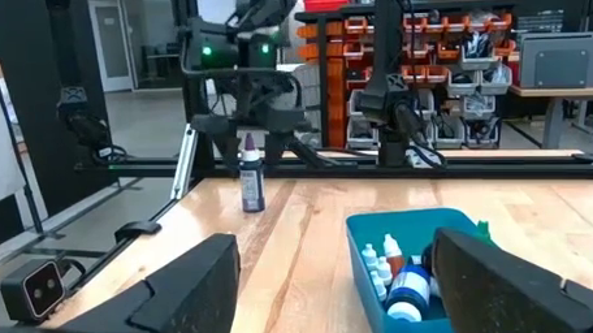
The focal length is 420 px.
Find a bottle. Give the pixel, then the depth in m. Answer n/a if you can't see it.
(252, 178), 0.6 m
